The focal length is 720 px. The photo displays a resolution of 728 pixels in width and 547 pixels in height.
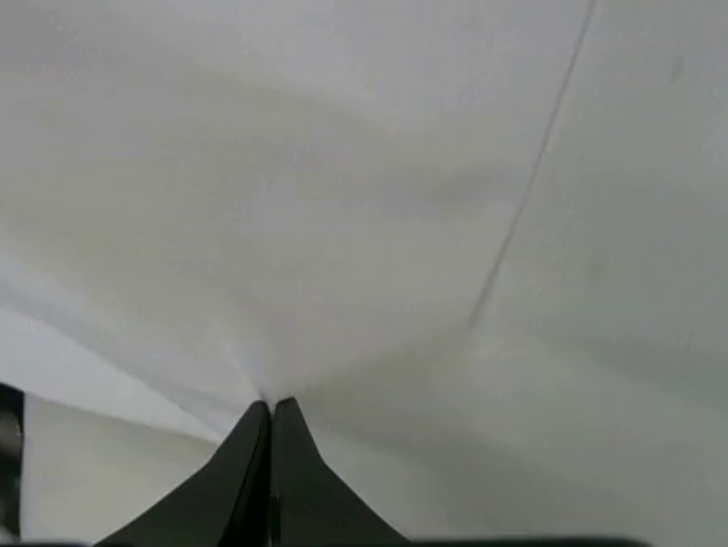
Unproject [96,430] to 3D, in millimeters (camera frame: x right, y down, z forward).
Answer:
(-143, 84, 365)

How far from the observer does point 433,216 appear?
0.257m

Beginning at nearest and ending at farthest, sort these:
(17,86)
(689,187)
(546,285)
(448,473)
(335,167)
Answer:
(689,187), (546,285), (448,473), (335,167), (17,86)

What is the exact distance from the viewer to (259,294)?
29.7 centimetres

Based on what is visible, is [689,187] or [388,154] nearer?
[689,187]

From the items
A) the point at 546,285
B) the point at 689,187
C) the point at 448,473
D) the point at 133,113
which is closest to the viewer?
the point at 689,187

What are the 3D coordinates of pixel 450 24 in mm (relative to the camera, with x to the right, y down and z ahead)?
(29, -84, 252)

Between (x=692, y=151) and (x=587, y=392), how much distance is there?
0.255 feet

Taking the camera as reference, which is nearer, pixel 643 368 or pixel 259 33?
pixel 643 368

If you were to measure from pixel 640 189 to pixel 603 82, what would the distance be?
0.113ft

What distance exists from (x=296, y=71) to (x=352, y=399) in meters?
0.132

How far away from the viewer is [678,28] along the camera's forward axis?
21.5cm

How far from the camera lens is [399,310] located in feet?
0.873

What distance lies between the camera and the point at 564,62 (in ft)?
0.760

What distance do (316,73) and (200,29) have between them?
0.227 feet

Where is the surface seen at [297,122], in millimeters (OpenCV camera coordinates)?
(-27, -60, 288)

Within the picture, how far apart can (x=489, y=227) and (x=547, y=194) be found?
22 millimetres

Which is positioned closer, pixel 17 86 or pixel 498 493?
pixel 498 493

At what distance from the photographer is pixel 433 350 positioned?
0.259 meters

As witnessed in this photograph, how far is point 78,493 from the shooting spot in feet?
1.231

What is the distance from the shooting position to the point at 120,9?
0.346 meters

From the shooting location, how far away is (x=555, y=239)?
23.5cm
